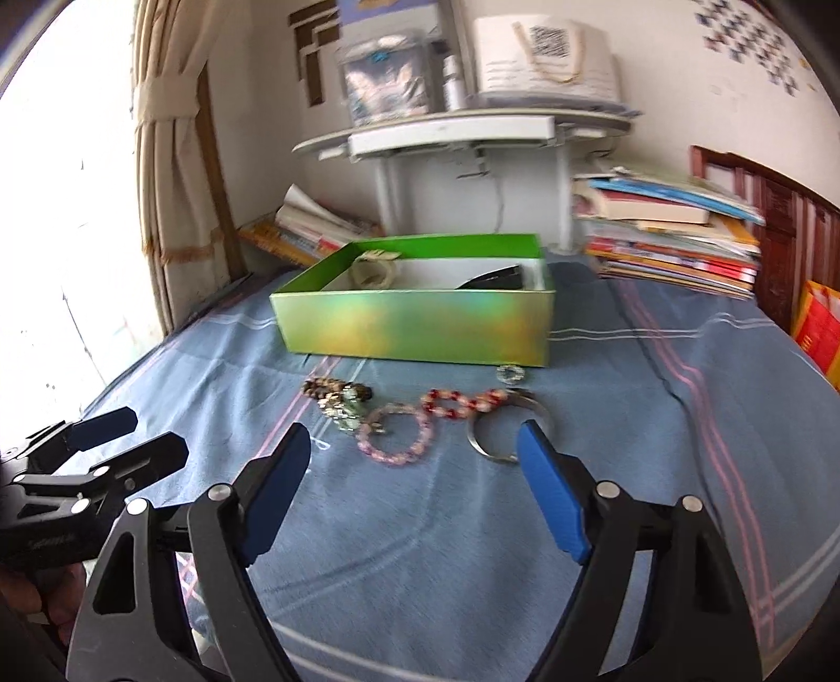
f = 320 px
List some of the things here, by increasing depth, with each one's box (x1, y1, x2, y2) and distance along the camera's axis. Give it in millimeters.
pink bead bracelet: [357, 403, 433, 465]; 213 mm
red bead bracelet: [421, 389, 508, 420]; 229 mm
silver ring: [467, 389, 554, 464]; 233 mm
green box: [270, 234, 554, 366]; 261 mm
silver ring: [496, 364, 525, 386]; 268 mm
clear plastic container: [337, 34, 434, 126]; 389 mm
book: [573, 181, 709, 223]; 399 mm
book: [238, 220, 321, 268]; 592 mm

